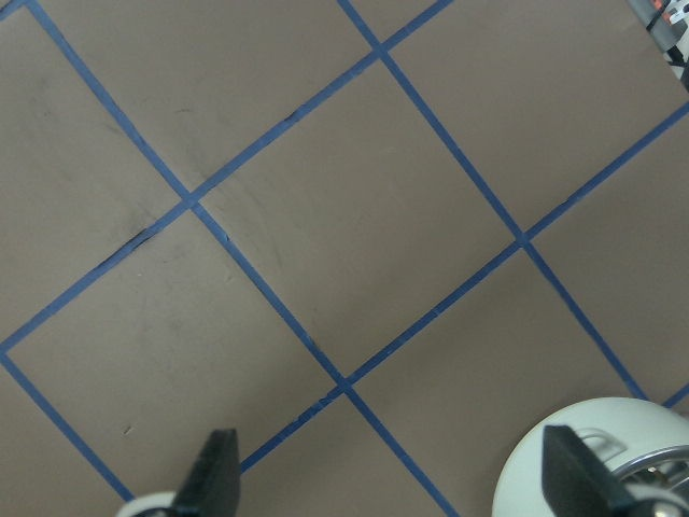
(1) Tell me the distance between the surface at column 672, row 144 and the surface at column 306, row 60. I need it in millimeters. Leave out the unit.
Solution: 393
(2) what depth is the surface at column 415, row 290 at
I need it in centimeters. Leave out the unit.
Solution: 51.1
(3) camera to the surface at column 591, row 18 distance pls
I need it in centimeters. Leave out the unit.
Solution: 51.0
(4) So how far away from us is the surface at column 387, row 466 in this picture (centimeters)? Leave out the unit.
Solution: 51.8
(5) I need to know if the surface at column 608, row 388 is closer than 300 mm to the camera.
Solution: No
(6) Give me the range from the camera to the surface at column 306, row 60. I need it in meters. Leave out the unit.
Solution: 0.490
